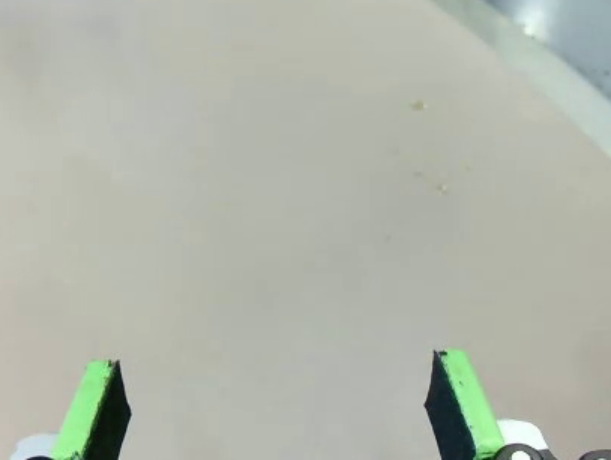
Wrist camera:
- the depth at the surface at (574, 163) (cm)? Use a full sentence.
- Along the camera's viewing axis, the surface at (574, 163) is 40.9 cm out.
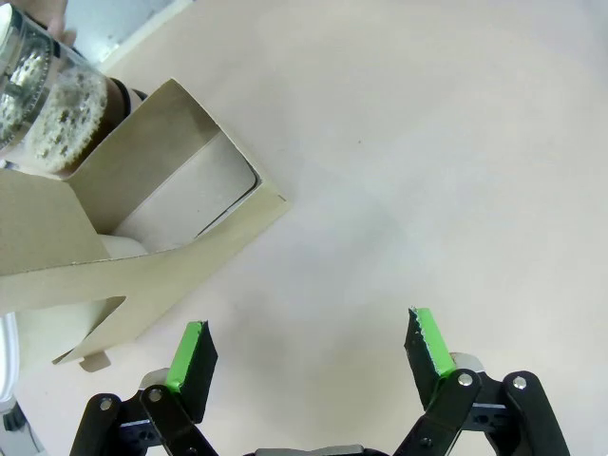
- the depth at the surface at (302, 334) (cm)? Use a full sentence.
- Along the camera's viewing axis, the surface at (302, 334) is 23.6 cm out.
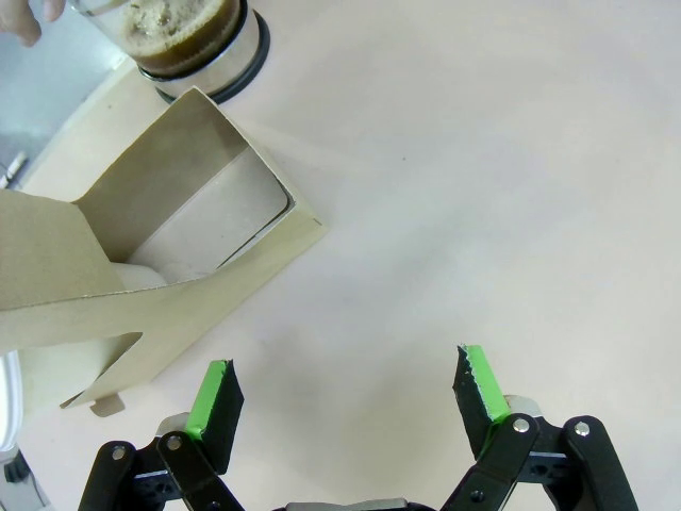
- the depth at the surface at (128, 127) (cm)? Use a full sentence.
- Along the camera's viewing axis, the surface at (128, 127) is 27.6 cm out.
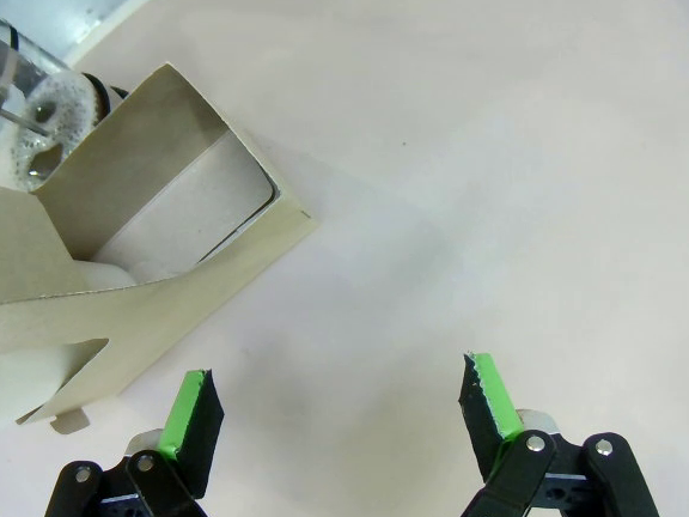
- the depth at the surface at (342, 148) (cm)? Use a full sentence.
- Along the camera's viewing axis, the surface at (342, 148) is 24.6 cm out.
